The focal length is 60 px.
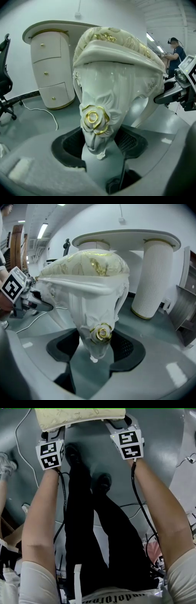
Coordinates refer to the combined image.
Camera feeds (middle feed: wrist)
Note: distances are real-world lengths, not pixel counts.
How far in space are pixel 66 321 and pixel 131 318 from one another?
0.624m

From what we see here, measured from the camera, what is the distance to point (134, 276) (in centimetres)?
79.3

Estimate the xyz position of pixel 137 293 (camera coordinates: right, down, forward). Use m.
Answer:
(0.417, -0.092, 0.532)

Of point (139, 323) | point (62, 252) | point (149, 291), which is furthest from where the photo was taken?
point (62, 252)

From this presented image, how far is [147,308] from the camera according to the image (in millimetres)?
458

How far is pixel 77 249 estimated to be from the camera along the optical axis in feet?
3.578

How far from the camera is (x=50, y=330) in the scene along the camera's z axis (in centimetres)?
35.5

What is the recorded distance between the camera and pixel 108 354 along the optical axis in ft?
0.920

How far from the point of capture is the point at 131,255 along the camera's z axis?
2.170ft

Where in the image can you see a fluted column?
[151, 280]

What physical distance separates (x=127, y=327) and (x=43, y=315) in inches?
32.42

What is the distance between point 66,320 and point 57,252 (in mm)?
2736

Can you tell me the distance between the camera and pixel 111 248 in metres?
0.748

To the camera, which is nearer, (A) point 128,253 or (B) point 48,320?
(B) point 48,320

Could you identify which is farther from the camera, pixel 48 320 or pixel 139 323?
pixel 139 323

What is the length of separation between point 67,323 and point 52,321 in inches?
6.09

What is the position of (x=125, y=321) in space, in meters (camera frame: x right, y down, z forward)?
(0.257, 0.185, 0.501)

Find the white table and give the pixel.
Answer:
(124, 238)

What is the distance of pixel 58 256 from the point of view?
1.608 m
